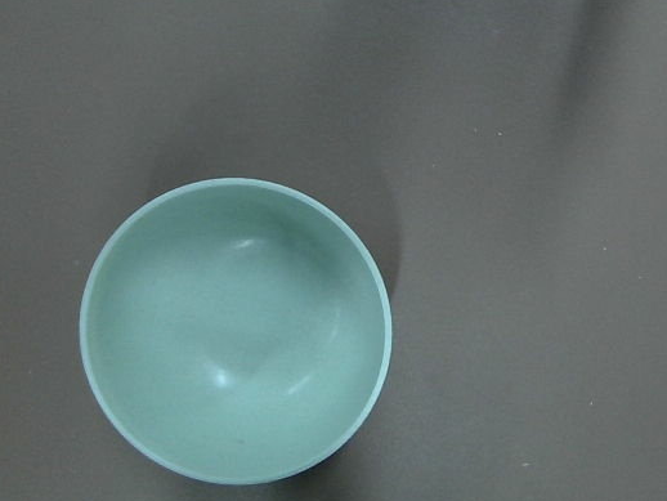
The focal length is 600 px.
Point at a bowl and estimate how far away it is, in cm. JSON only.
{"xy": [234, 331], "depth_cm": 30.5}
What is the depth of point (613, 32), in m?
0.307
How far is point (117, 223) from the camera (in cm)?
30.8
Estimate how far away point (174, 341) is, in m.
0.295
